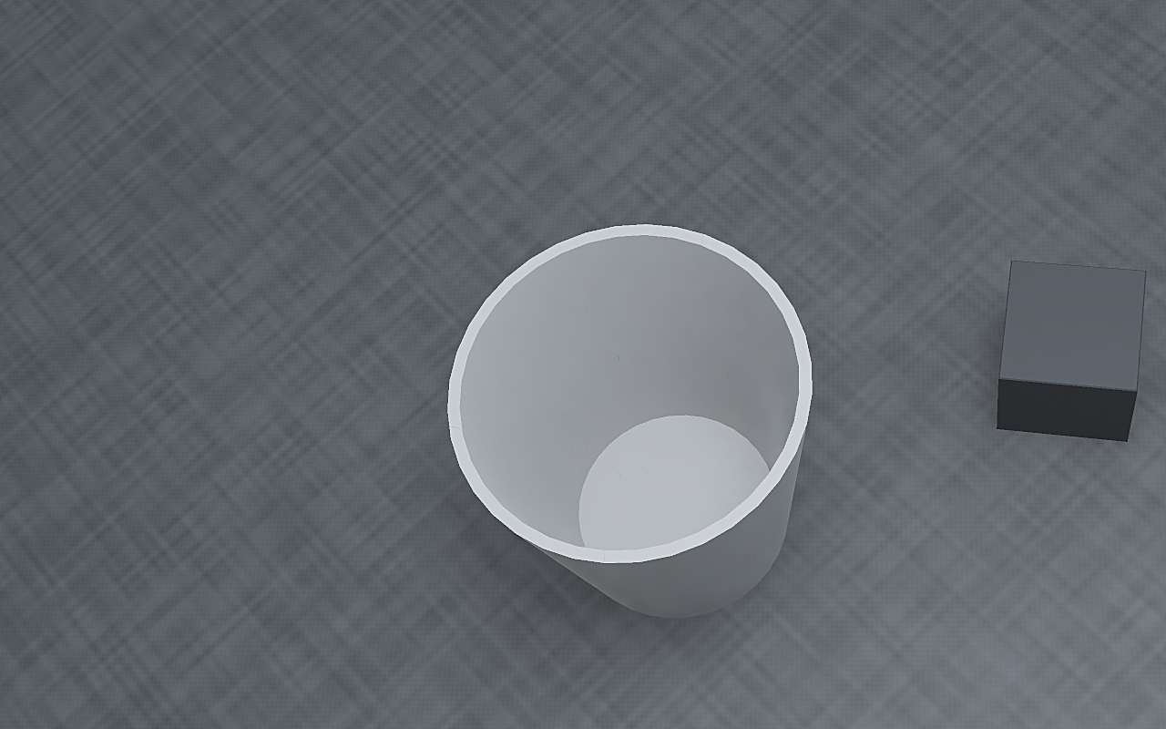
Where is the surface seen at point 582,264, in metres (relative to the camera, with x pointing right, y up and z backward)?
(0.000, 0.025, -0.458)

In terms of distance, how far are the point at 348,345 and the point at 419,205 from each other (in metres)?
0.051

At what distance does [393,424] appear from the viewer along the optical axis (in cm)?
54.0

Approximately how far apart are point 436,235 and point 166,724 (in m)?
0.165

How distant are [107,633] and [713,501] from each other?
17.9 cm

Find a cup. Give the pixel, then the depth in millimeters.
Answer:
(638, 414), 516 millimeters

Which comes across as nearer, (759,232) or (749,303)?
(749,303)

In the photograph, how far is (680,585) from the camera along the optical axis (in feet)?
1.481

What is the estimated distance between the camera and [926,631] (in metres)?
0.484

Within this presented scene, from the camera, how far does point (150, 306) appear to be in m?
0.573

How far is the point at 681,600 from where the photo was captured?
1.545 feet

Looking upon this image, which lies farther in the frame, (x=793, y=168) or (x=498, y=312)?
(x=793, y=168)

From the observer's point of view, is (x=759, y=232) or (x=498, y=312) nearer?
(x=498, y=312)

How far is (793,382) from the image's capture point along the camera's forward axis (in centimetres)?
44.0

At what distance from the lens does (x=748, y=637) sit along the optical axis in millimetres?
493

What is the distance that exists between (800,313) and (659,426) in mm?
53

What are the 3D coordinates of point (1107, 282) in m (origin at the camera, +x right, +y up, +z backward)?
(0.137, 0.021, -0.478)

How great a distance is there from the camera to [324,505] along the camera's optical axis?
53.3cm
